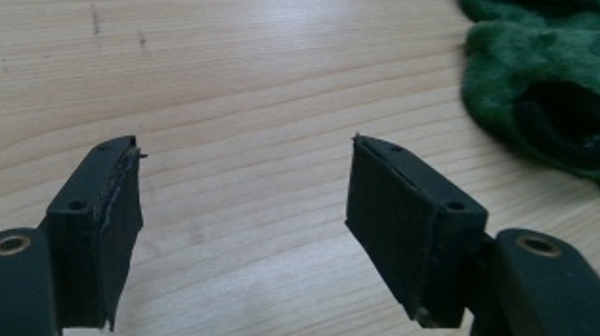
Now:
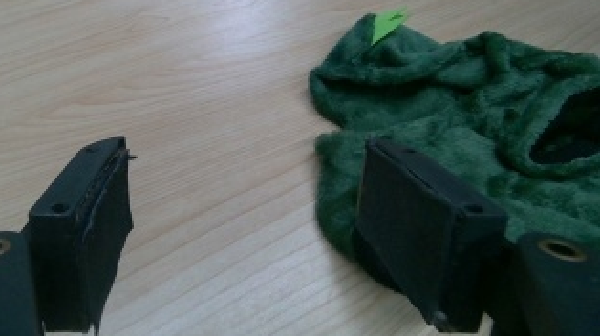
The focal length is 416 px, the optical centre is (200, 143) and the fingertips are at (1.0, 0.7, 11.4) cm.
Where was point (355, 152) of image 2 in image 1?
[516, 44]
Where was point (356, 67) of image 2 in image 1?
out of view
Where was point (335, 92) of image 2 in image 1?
out of view
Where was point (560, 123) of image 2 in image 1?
out of view
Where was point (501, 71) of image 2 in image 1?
out of view
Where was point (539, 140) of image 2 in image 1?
out of view
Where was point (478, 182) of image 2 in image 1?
out of view
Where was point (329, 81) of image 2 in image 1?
out of view
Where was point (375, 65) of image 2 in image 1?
out of view
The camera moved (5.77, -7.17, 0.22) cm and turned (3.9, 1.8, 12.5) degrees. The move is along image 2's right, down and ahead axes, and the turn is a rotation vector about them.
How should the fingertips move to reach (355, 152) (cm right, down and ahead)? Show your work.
In image 1: (516, 44)
Lens distortion: small
With the camera's turn undone = (516, 44) rotated by (-3.9, -1.8, -12.5) degrees = (466, 13)
Disparity in y = 13 − 152 = -139 px
Pixels from centre = 13 − 143 = -130 px
Depth = (focal length × move down − pixels from centre × move ahead) ÷ disparity = (416 × (-7.17) − (-130) × 0.22) ÷ (-139) = (-2982.72 − (-28.6)) ÷ (-139) = -2954.12 ÷ (-139) = 21.3 cm
Right of the camera = (x − centre x) × depth ÷ focal length = (355 − 200) × 21.3 ÷ 416 = 7.9 cm
Down from the camera = (y − centre y) × depth ÷ focal length = (152 − 143) × 21.3 ÷ 416 = 0.5 cm
From the fingertips = (right, down, depth) − fingertips = (7.9, 0.5, 21.3) − (1.0, 0.7, 11.4) = (6.9, -0.2, 9.9) cm
Is that point where the fingertips would close? no
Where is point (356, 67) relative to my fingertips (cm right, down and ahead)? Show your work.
In image 1: out of view, so can't triangulate
Depth ≈ 24.5 cm
Right of the camera = (x − centre x) × depth ÷ focal length = (356 − 200) × 24.5 ÷ 416 = 9.2 cm
Down from the camera = (y − centre y) × depth ÷ focal length = (67 − 143) × 24.5 ÷ 416 = -4.5 cm
From the fingertips = (right, down, depth) − fingertips = (9.2, -4.5, 24.5) − (1.0, 0.7, 11.4) = (8.2, -5.2, 13.1) cm
Is that point where the fingertips would close? no
